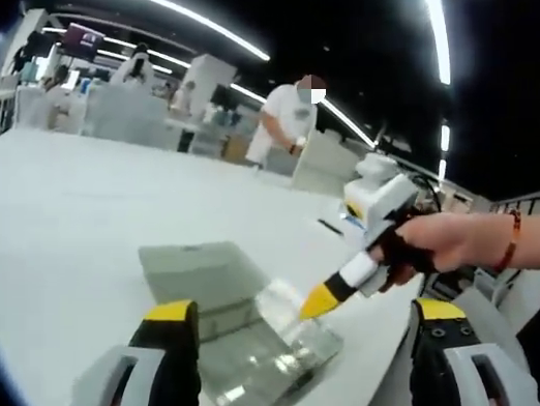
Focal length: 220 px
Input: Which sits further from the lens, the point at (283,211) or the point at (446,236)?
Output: The point at (283,211)
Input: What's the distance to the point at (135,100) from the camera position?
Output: 93.9 centimeters
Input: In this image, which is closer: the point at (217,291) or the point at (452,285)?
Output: The point at (217,291)
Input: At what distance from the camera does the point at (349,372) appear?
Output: 21.3 centimeters
